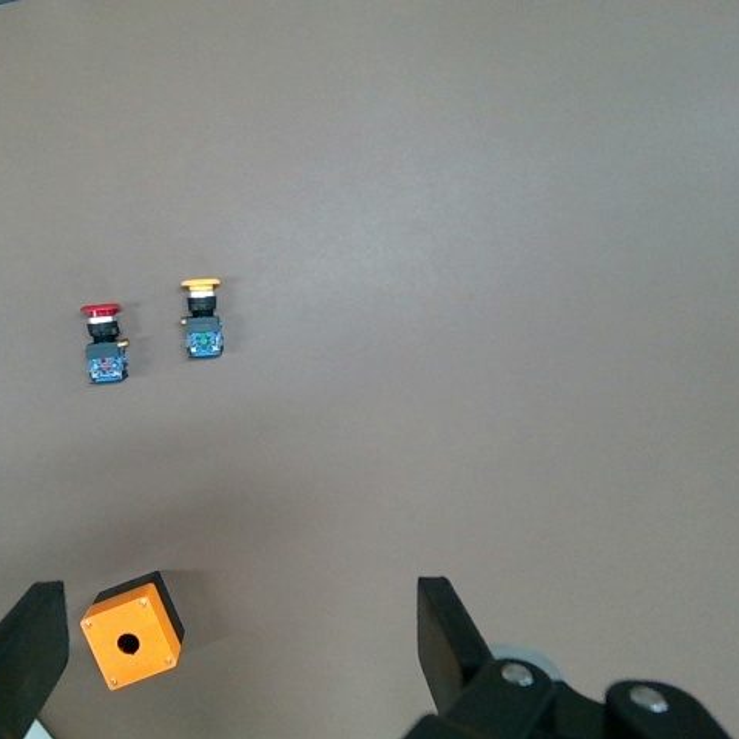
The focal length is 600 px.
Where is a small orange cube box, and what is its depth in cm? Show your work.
Location: (131, 625)
Edge pixels: (91, 648), (176, 614)
Size in the image = sqrt((176 - 91)^2 + (648 - 614)^2) = 92 px
Actual size: about 8.6 cm
Depth = focal length * actual size / size in the image = 600 * 8.6 / 92 = 56.1 cm
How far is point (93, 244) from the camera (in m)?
0.606
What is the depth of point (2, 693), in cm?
11.7
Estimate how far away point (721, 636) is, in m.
0.649
